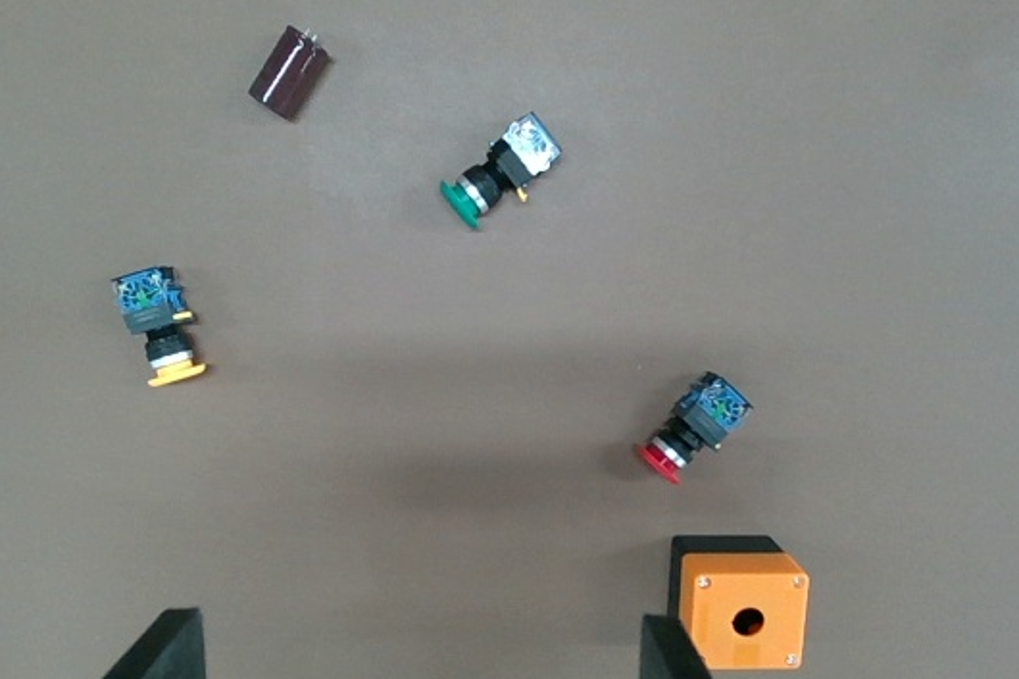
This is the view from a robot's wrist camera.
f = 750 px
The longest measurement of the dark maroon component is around 2.1 inches.
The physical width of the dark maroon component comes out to 1.3 inches.
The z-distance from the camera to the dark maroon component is 18.6 inches.
